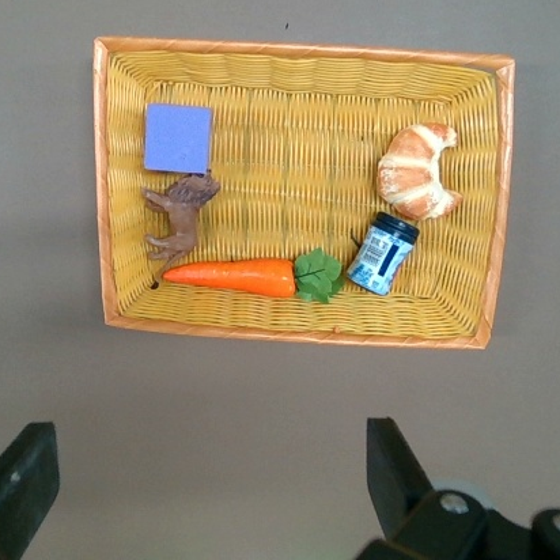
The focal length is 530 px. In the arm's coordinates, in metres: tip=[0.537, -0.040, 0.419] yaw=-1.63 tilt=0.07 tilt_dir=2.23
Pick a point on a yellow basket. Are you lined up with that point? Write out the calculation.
Yellow basket: at (301, 56)
Where the gripper would land: (256, 229)
Offset right in the picture ≈ 0.044 m
Offset up in the picture ≈ 0.170 m
Picture right, in the arm's axes = (cos(yaw), sin(yaw)) = (cos(-1.63), sin(-1.63)) = (-0.059, -0.998)
Picture up, in the arm's axes = (-sin(yaw), cos(yaw)) = (0.998, -0.059)
Move = offset right · picture right + offset up · picture up = 0.044 · (-0.059, -0.998) + 0.170 · (0.998, -0.059) = (0.167, -0.054) m
New position = tip + move = (0.537, -0.040) + (0.167, -0.054) = (0.704, -0.094) m
Distance to move = √(0.167² + (-0.054)²) = 0.176 m
Lined up (within 0.02 m)? 0.176 ≥ 0.02, so no
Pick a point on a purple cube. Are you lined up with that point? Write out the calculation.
Purple cube: at (180, 136)
Where the gripper would land: (256, 229)
Offset right in the picture ≈ -0.069 m
Offset up in the picture ≈ 0.098 m
Picture right, in the arm's axes = (cos(yaw), sin(yaw)) = (cos(-1.63), sin(-1.63)) = (-0.059, -0.998)
Picture up, in the arm's axes = (-sin(yaw), cos(yaw)) = (0.998, -0.059)
Move = offset right · picture right + offset up · picture up = -0.069 · (-0.059, -0.998) + 0.098 · (0.998, -0.059) = (0.102, 0.063) m
New position = tip + move = (0.537, -0.040) + (0.102, 0.063) = (0.639, 0.023) m
Distance to move = √(0.102² + 0.063²) = 0.120 m
Lined up (within 0.02 m)? 0.120 ≥ 0.02, so no
